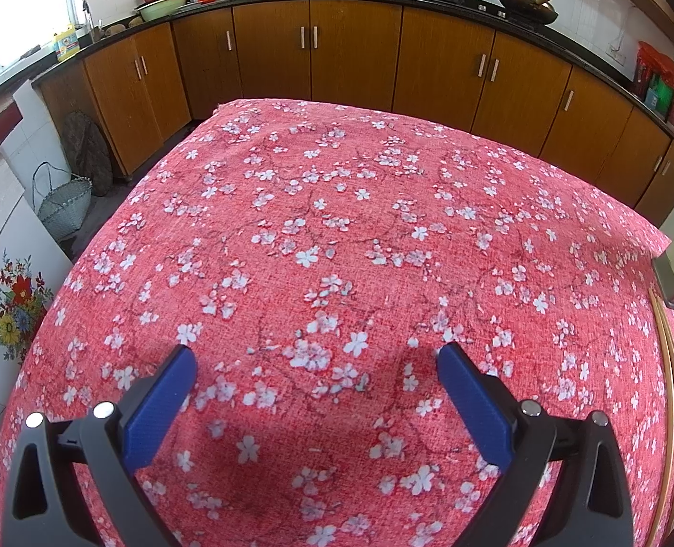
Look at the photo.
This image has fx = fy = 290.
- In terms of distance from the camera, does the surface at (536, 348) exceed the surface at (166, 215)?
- nope
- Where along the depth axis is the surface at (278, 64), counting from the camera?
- 108.3 cm
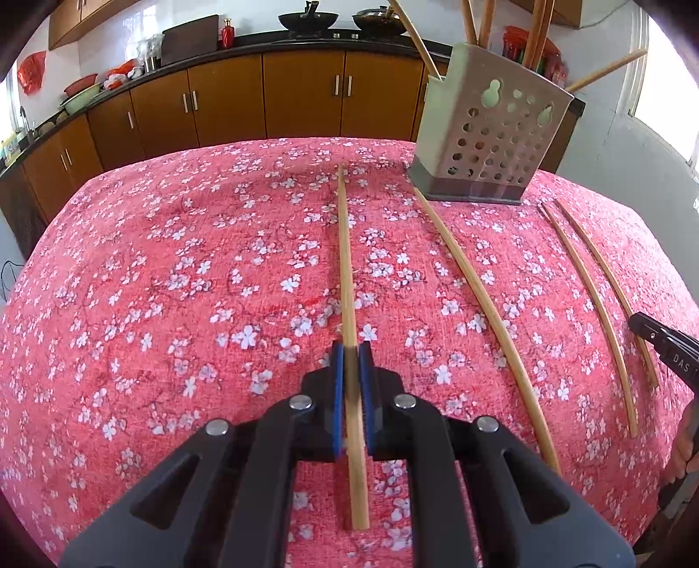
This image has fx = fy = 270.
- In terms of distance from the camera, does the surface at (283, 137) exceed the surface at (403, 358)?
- yep
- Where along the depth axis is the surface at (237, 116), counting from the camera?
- 106.3 cm
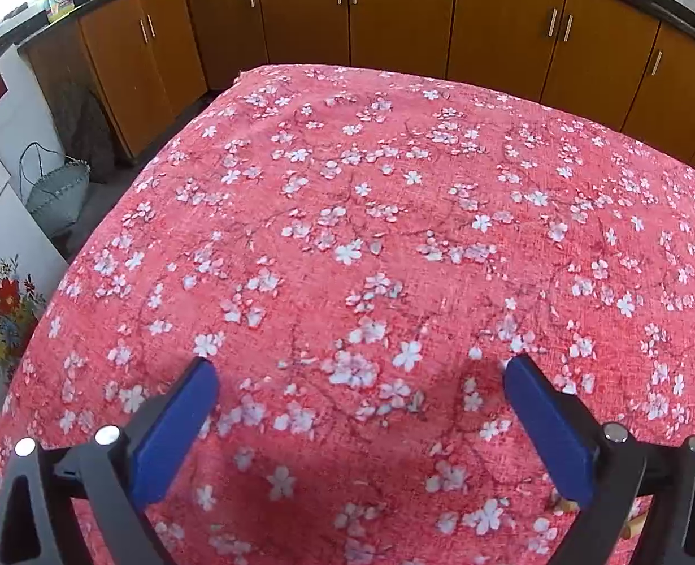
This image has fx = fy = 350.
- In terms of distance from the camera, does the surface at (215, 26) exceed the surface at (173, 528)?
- yep
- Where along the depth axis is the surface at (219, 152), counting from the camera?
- 18.3 cm
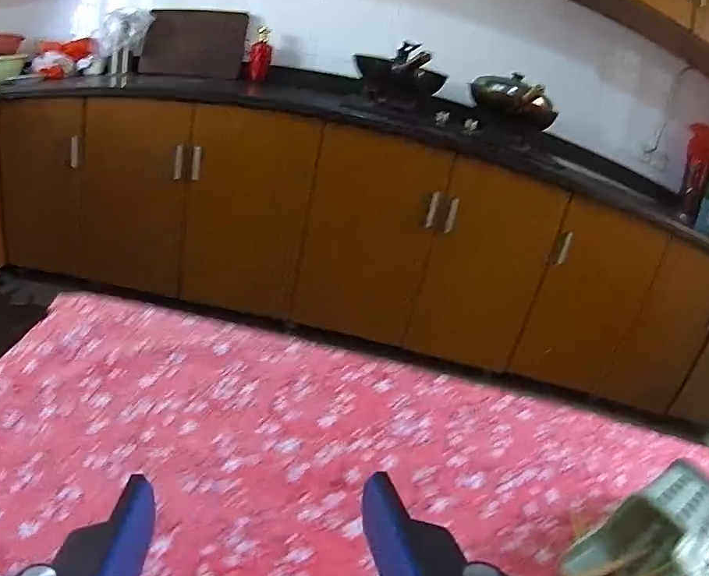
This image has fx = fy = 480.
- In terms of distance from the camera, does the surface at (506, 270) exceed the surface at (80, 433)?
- yep
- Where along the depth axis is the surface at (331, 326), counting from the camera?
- 159.0 cm
